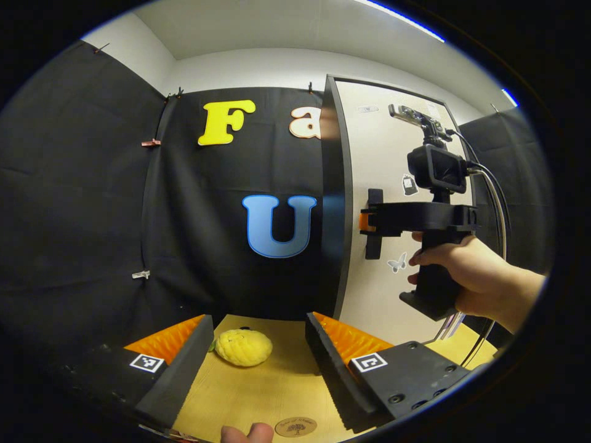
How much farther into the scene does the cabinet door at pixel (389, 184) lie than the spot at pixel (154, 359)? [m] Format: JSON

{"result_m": 0.312}

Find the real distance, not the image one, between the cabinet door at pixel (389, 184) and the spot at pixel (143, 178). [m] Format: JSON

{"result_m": 0.950}

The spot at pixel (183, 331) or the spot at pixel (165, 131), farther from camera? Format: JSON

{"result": "spot at pixel (165, 131)"}

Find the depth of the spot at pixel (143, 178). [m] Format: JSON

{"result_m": 0.689}

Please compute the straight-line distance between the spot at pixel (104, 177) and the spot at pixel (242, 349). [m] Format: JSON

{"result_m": 0.841}

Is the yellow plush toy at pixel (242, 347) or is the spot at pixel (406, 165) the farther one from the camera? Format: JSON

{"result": "yellow plush toy at pixel (242, 347)"}

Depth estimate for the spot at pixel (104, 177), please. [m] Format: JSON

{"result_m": 0.454}

